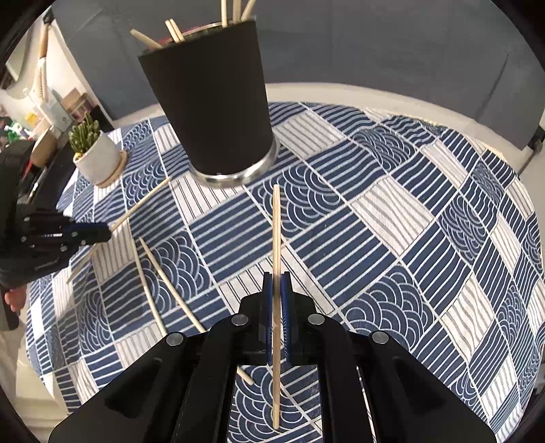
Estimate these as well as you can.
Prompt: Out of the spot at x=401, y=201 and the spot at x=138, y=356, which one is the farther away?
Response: The spot at x=401, y=201 is the farther one.

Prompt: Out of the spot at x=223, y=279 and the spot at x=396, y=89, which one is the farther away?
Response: The spot at x=396, y=89 is the farther one.

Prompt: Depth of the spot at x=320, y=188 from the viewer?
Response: I'd say 21.2 centimeters.

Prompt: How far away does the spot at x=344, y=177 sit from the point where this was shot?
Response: It's about 21.5 centimeters away.

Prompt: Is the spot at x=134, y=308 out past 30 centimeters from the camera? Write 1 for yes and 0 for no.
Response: 0

